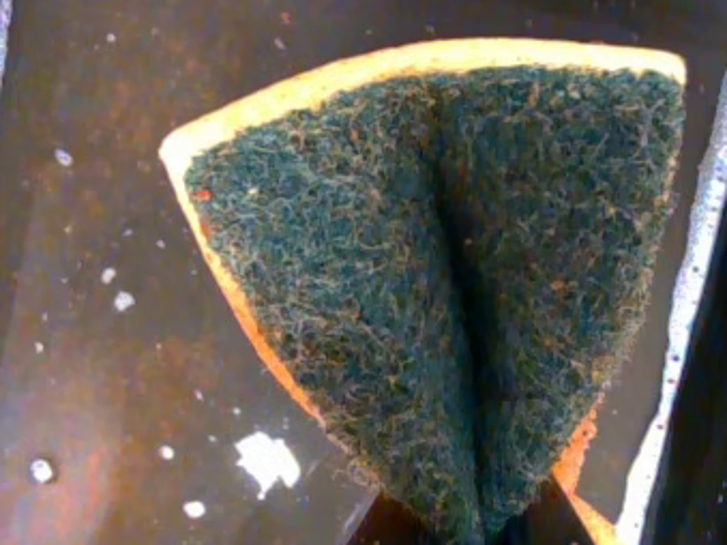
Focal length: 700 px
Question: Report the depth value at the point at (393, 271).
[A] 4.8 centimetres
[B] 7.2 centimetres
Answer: B

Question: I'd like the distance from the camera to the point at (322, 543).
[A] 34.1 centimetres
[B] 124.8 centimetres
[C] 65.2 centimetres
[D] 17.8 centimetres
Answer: D

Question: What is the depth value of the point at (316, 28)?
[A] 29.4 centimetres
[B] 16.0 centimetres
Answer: B

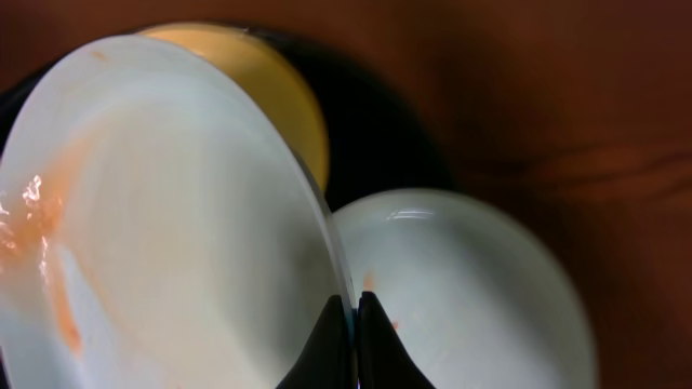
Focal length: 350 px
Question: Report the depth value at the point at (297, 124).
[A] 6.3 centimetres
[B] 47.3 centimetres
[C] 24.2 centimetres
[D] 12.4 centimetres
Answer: C

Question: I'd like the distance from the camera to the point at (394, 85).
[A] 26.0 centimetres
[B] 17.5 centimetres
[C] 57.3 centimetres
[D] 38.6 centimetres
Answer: A

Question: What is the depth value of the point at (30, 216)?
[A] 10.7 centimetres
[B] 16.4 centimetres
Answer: B

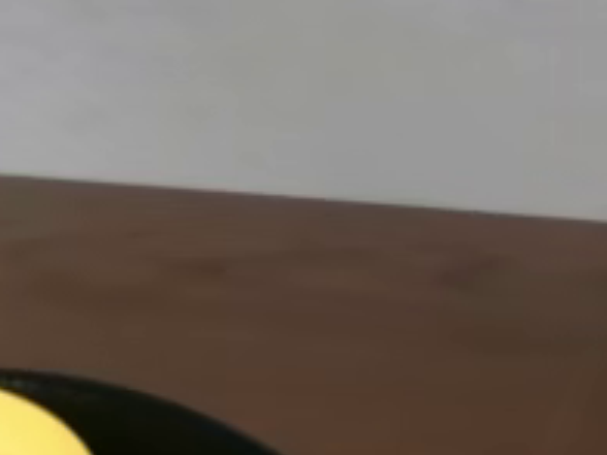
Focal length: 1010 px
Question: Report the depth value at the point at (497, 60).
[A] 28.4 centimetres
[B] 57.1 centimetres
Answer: B

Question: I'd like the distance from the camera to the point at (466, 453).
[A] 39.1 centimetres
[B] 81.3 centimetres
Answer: A

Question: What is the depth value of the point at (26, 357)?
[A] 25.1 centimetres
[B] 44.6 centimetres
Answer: B

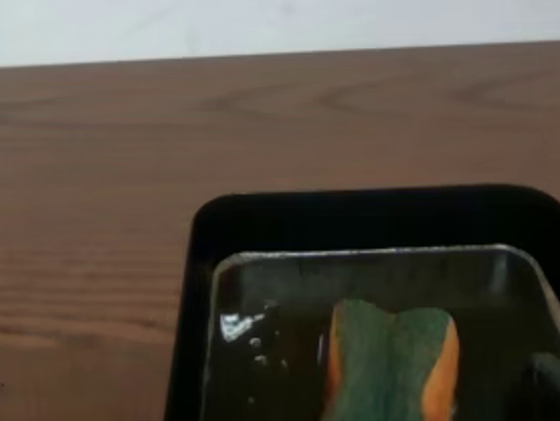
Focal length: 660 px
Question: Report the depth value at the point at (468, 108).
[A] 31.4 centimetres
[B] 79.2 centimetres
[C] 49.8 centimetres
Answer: C

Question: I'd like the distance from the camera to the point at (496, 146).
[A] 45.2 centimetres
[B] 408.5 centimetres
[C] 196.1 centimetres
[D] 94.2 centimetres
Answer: A

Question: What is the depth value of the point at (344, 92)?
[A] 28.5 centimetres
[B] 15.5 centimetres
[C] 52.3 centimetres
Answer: C

